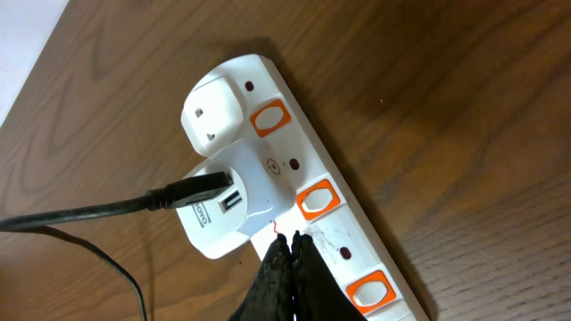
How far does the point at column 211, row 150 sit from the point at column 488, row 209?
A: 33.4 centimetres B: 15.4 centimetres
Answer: B
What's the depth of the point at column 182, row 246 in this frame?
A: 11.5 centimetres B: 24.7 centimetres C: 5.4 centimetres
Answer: B
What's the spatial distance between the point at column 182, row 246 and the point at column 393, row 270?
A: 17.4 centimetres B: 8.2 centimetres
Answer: A
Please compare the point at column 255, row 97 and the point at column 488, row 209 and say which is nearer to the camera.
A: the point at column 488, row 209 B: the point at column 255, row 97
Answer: A
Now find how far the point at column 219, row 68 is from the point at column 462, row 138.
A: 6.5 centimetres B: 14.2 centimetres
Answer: B
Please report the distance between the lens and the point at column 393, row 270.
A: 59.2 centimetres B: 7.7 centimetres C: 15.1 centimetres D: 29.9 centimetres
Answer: C
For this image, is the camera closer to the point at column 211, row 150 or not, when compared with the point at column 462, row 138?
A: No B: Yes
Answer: A
